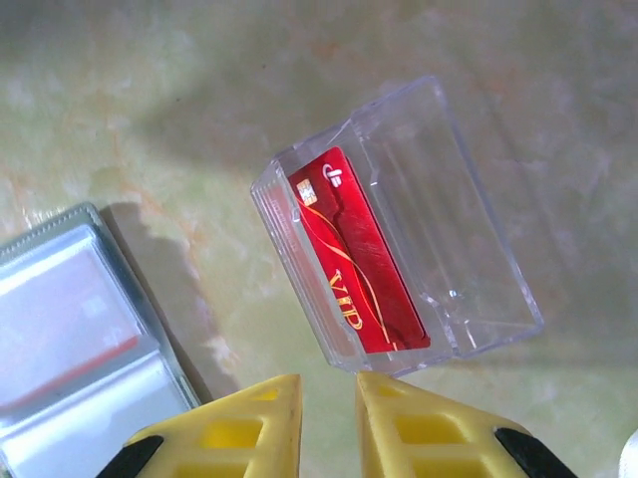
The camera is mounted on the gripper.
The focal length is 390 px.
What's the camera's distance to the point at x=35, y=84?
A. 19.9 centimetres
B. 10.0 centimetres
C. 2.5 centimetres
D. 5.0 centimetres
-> A
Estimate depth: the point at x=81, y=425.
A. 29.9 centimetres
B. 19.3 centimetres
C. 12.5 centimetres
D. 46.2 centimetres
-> B
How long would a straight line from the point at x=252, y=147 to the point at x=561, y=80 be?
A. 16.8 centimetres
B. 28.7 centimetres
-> A
